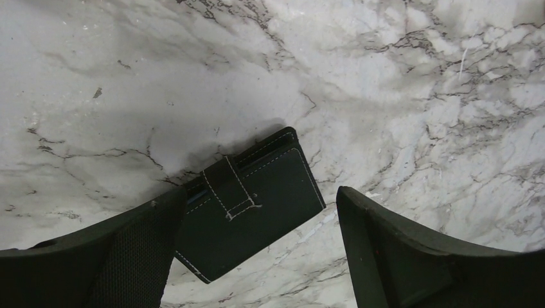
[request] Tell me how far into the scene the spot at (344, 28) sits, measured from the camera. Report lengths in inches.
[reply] 7
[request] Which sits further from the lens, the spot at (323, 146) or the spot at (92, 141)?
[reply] spot at (323, 146)
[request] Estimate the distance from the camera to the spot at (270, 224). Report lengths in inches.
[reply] 8
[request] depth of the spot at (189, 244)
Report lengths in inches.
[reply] 7
